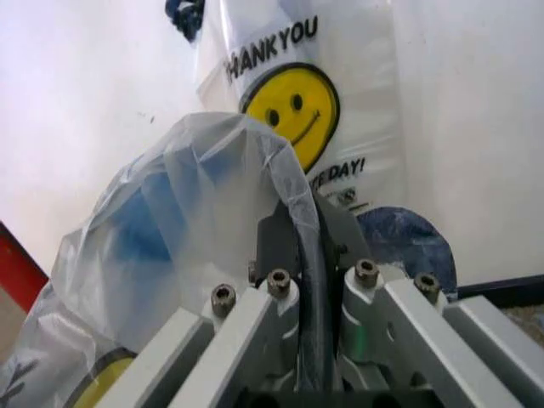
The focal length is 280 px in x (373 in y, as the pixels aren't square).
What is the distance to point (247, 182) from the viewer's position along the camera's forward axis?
13.6 cm

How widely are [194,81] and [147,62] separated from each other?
0.077m

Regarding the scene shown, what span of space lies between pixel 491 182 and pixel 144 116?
552 millimetres

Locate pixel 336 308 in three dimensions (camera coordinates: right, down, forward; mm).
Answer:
(22, 25, 91)

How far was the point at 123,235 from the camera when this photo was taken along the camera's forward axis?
0.562ft

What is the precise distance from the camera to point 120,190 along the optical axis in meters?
0.163

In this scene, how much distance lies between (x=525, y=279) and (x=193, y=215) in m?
0.572

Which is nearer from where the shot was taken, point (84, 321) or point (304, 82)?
point (84, 321)

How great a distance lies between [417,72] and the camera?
0.359 m

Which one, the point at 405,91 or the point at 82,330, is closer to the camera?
the point at 82,330

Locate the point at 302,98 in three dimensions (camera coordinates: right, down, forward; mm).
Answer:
(44, -108, 371)

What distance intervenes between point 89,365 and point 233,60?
0.897 feet

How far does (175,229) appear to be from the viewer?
0.537 feet

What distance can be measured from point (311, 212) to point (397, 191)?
1.174 feet

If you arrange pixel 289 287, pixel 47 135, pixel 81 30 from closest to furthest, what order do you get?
pixel 289 287 < pixel 81 30 < pixel 47 135

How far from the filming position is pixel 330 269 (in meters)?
0.090

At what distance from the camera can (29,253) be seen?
2.349 ft

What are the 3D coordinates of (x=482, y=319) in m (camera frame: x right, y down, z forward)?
(0.050, 0.020, 0.064)

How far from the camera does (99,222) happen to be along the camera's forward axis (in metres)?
0.169

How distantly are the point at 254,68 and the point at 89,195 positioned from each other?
44.7cm

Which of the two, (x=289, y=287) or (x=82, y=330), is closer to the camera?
(x=289, y=287)

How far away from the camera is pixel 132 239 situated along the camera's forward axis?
0.564ft

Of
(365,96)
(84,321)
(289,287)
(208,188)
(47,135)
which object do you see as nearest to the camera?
(289,287)
